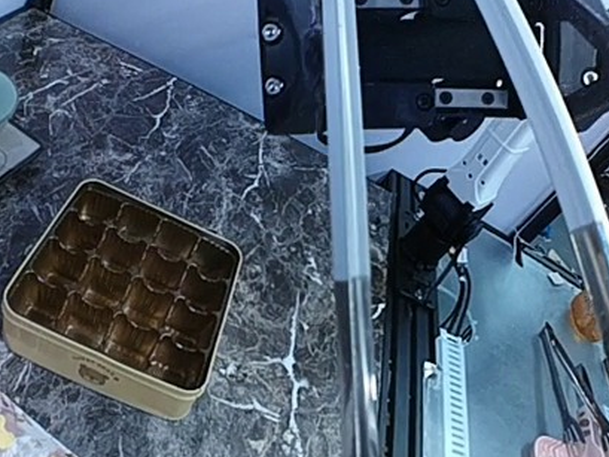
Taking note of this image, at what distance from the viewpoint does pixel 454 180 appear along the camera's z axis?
2.103 feet

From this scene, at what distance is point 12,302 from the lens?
0.367m

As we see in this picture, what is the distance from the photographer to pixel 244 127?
78.5 cm

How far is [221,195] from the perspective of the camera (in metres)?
0.646

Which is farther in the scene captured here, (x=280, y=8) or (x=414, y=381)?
(x=414, y=381)

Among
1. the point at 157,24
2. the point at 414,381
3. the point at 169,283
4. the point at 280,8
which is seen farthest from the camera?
the point at 157,24

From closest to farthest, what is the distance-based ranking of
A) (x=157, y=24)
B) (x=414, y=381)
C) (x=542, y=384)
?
(x=414, y=381)
(x=542, y=384)
(x=157, y=24)

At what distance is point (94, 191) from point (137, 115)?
0.230 m

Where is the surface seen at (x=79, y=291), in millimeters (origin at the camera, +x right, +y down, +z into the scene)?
(-190, 51, 401)

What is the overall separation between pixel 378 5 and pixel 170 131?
52.9 centimetres

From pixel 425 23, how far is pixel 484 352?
57.7 centimetres

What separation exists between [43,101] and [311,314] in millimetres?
443

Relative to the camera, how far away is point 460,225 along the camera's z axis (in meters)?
0.649

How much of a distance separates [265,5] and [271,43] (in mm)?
15

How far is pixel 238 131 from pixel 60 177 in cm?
30.6

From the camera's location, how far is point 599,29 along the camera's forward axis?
0.479 ft

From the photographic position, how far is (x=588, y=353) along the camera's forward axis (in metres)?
0.820

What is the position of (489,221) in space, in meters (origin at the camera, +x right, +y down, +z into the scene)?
(0.360, -0.016, 0.955)

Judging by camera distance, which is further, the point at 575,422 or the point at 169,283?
the point at 575,422

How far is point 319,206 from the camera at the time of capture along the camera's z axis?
2.400 ft

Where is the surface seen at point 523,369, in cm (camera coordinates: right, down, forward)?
(32.3, 20.9, 69.0)

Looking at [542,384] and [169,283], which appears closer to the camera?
[169,283]

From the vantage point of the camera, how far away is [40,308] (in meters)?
0.390
